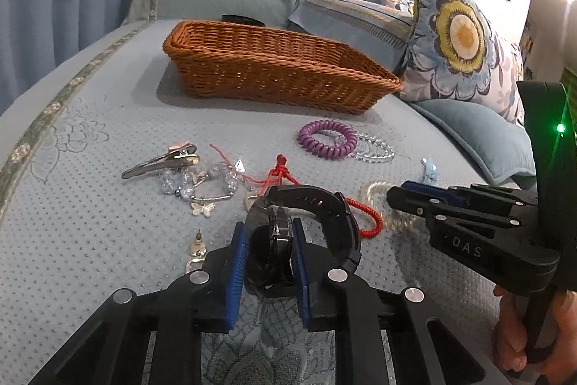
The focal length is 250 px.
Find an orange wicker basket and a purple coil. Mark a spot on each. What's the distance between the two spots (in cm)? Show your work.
Orange wicker basket: pixel (223, 60), depth: about 21.4 cm
Purple coil: pixel (318, 149), depth: about 21.8 cm
Offset in the image plane: about 11.8 cm
Depth offset = 21.8 - 21.4 = 0.4 cm
Total distance = sqrt(offset in the image plane^2 + depth offset^2) = sqrt(11.8^2 + 0.4^2) = 11.8 cm
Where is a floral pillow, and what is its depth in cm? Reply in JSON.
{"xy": [457, 58], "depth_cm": 40.8}
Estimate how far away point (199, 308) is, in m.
0.064
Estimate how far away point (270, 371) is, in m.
0.088
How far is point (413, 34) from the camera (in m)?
0.444
